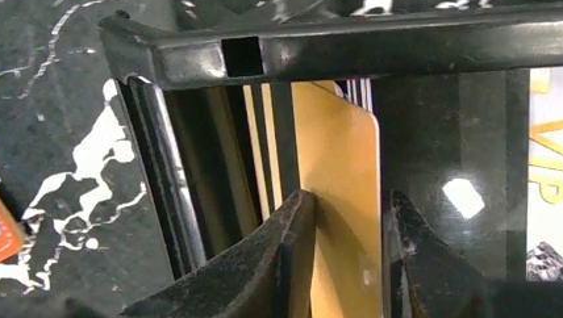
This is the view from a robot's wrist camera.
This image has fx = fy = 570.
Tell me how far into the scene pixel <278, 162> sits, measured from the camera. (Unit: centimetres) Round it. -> About 15 centimetres from the camera.
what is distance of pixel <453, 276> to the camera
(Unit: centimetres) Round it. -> It's about 8 centimetres away.
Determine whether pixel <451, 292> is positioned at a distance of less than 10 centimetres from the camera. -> Yes
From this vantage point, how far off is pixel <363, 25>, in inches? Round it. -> Roughly 4 inches.
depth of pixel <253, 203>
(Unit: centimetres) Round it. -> Estimated at 18 centimetres.
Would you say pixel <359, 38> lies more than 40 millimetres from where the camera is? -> Yes
